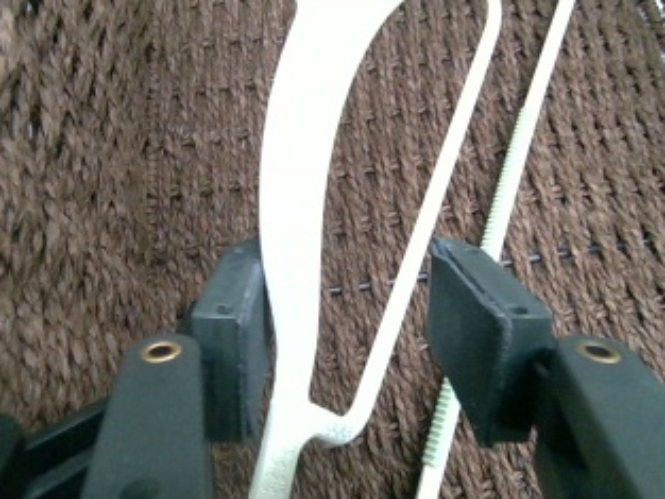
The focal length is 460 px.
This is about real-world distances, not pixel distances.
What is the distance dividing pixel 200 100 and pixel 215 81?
1.2 cm

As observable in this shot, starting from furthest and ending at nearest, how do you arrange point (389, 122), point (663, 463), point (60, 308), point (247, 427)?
point (389, 122) → point (60, 308) → point (247, 427) → point (663, 463)

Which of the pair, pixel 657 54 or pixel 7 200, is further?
pixel 657 54

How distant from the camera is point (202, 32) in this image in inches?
8.61

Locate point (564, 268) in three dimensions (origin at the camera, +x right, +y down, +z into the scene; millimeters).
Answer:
(94, 8, 195)

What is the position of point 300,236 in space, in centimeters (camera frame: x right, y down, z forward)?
(-0.6, -0.2, 7.9)

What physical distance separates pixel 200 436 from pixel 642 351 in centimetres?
19.0

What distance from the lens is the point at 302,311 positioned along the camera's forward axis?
86mm

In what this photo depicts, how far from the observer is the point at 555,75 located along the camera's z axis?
0.744 feet

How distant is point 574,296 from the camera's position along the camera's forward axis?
191mm

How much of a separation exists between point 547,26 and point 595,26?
0.082 ft

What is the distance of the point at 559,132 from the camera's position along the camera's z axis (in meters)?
0.216

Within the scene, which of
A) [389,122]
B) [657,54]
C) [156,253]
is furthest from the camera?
[657,54]

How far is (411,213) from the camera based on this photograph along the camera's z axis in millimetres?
197

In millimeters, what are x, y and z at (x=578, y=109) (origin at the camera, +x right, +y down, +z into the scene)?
(114, -65, 221)

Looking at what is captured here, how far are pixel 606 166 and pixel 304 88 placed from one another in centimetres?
19.0

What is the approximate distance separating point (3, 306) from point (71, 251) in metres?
0.026

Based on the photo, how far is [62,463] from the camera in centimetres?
5.9

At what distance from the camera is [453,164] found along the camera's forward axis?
20.6 centimetres

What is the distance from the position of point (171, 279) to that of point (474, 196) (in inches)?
5.20

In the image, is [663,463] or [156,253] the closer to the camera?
[663,463]

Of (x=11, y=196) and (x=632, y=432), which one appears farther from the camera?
(x=11, y=196)

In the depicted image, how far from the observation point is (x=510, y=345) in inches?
2.92
